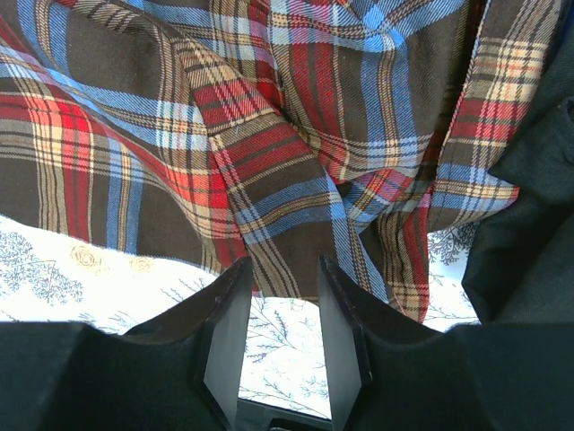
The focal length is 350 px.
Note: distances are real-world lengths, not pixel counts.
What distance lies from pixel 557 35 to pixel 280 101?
12.6 centimetres

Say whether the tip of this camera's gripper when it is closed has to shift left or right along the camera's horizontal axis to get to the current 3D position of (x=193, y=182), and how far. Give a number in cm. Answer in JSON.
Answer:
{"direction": "left", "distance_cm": 4.4}

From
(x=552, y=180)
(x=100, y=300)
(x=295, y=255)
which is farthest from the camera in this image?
(x=100, y=300)

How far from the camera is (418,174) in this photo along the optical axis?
0.180 m

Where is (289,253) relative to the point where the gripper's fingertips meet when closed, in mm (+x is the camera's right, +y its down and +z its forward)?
(2, -1, 39)

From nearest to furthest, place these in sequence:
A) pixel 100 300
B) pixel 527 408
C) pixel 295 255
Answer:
pixel 527 408 < pixel 295 255 < pixel 100 300

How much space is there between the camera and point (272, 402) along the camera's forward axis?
0.301 meters

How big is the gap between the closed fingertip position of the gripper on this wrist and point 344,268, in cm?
3.8

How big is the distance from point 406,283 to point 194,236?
12.8 cm

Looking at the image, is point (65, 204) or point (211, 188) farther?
point (65, 204)

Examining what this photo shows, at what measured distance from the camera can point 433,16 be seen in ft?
0.443

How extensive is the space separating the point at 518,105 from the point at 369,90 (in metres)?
0.068

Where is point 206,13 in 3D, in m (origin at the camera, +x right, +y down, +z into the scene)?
(-0.039, -0.099, 0.168)

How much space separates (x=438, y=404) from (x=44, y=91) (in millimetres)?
235

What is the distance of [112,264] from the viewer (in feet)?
0.863

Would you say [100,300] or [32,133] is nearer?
[32,133]

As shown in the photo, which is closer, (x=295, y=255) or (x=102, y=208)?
(x=295, y=255)

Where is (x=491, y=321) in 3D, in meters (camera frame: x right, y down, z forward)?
(0.098, 0.049, 0.168)

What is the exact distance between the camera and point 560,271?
5.79 inches

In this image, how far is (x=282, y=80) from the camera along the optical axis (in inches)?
6.48

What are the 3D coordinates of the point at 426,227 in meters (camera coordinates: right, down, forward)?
(0.071, 0.004, 0.179)

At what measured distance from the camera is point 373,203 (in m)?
0.181

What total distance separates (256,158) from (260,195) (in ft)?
0.062

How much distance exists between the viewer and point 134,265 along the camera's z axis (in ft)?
0.855

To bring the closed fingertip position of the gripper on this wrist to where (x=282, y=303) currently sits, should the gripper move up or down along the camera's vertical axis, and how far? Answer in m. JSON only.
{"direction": "down", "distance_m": 0.042}

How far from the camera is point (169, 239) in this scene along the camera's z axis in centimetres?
21.6

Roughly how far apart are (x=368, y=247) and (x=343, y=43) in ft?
0.365
